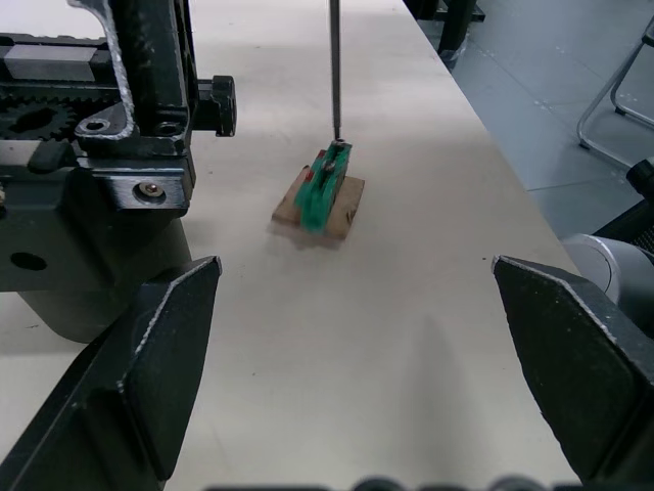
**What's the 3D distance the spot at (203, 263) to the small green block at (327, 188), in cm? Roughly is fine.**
Somewhere around 6 cm.

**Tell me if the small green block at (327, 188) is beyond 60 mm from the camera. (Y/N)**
Y

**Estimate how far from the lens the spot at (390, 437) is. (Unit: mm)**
It's 109 mm away.

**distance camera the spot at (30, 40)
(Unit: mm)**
I'd say 97 mm.

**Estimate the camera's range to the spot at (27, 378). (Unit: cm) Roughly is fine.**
The camera is 11 cm from the spot at (27, 378).

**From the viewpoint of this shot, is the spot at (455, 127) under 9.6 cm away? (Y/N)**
N

